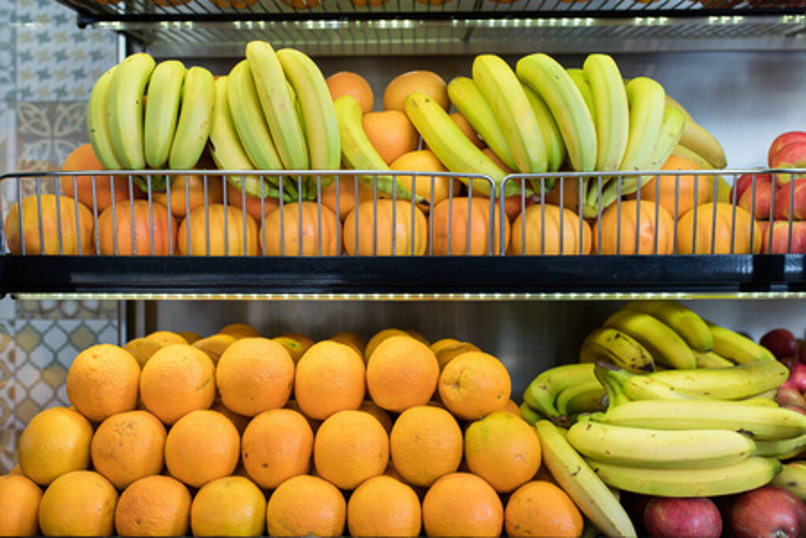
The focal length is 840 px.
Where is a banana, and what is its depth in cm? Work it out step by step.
Position in the image: (690, 477)
Edges: (602, 479), (780, 470)
Apparent size = sqrt((780 - 602)**2 + (479 - 470)**2) = 178 px
Real size ~ 17.3 cm
Distance from the camera = focal length * real size / apparent size = 840 * 17.3 / 178 = 81.6 cm
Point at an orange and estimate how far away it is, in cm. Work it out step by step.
Position in the image: (425, 443)
Edges: (418, 485), (432, 406)
Apparent size = sqrt((432 - 418)**2 + (485 - 406)**2) = 80 px
Real size ~ 7.8 cm
Distance from the camera = focal length * real size / apparent size = 840 * 7.8 / 80 = 81.9 cm
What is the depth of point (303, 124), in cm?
89.0
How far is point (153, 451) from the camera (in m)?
0.832
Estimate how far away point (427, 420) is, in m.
0.826
